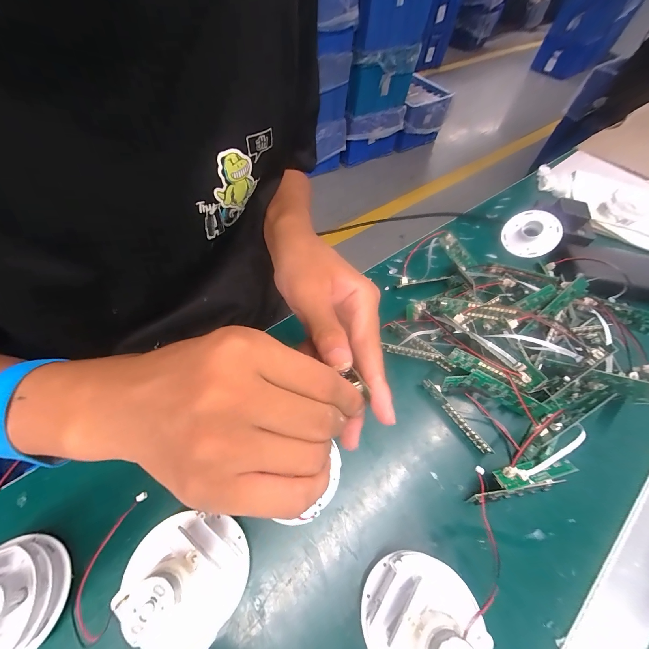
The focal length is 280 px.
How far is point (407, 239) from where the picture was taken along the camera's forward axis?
1.452m

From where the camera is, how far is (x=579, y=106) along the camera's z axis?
135.2 centimetres

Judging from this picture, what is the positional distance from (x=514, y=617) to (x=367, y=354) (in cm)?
23.1

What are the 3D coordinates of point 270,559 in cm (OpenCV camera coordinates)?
(-4.1, 17.9, 21.1)

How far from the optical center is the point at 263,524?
22.0 cm

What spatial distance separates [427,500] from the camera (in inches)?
9.47

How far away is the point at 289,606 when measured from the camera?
19.9 cm

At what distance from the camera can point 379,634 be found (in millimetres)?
168

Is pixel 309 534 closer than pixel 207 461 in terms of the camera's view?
No

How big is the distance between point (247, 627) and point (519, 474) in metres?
0.233

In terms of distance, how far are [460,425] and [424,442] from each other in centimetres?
3.8

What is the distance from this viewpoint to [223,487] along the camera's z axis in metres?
0.106

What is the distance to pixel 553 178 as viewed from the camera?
497 millimetres

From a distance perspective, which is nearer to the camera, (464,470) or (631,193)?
(464,470)

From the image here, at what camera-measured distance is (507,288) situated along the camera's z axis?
34.1cm

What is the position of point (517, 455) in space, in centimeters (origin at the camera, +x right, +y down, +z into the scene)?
(17.6, 12.0, 25.5)

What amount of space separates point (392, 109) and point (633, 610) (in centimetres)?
194.1

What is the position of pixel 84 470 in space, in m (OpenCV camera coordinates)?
(-0.195, 0.119, 0.226)

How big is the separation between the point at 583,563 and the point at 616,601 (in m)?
0.032

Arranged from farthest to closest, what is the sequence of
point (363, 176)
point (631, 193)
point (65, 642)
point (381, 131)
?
point (363, 176)
point (381, 131)
point (631, 193)
point (65, 642)

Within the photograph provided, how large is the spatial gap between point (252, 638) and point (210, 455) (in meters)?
0.186

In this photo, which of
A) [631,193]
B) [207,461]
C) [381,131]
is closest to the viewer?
[207,461]

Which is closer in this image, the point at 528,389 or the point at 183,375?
the point at 183,375
